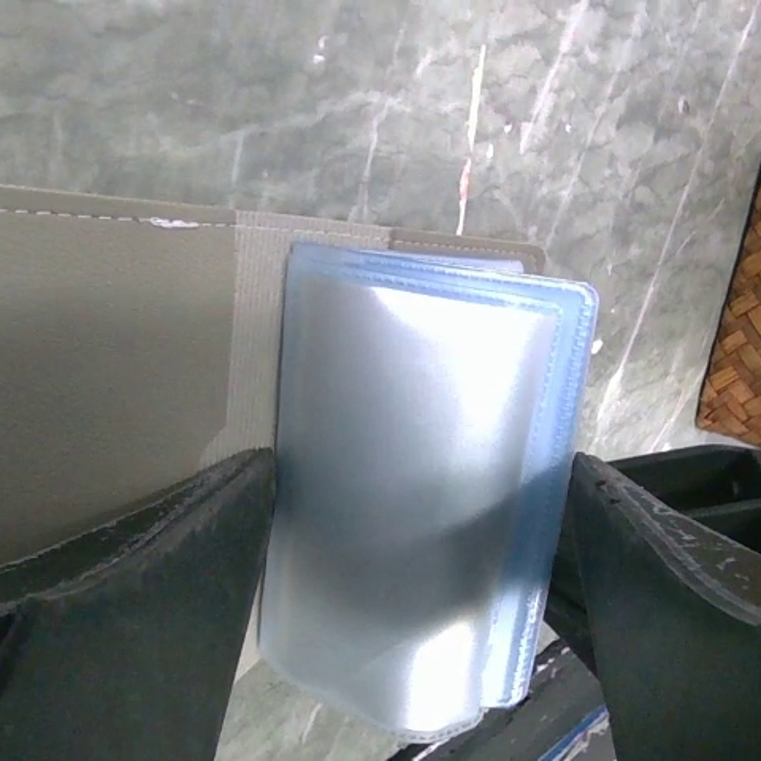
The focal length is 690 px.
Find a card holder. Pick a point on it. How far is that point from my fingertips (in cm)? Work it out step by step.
Where the fingertips would meet: pixel (418, 465), depth: about 14.9 cm
Card holder: pixel (432, 347), depth: about 12.7 cm
Ahead = object depth - fingertip depth = 12.7 - 14.9 = -2.2 cm
Right of the fingertips: about 0.3 cm
Down from the fingertips: about -2.4 cm
Total distance = sqrt(ahead^2 + right^2 + down^2) = sqrt((-2.2)^2 + 0.3^2 + (-2.4)^2) = 3.3 cm
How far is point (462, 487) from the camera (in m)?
0.133
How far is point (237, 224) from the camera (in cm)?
13.2
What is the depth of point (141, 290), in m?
0.120
